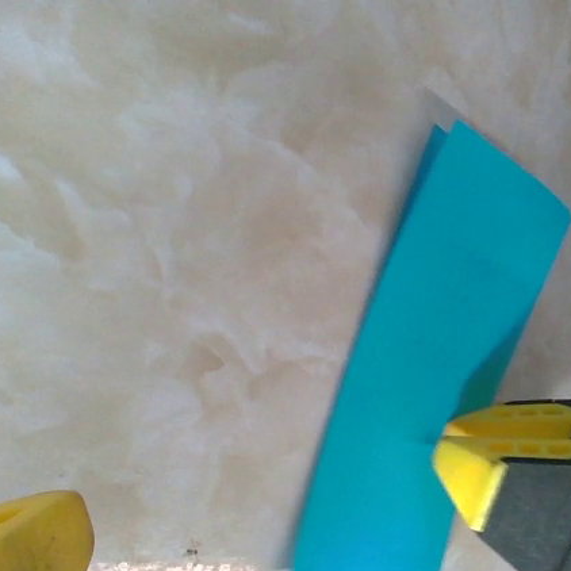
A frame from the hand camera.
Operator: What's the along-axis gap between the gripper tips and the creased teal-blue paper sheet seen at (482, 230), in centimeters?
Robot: 17.0 centimeters
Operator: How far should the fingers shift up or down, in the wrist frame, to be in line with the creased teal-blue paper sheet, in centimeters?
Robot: up by 0.5 centimeters
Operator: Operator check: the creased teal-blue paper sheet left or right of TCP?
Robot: right
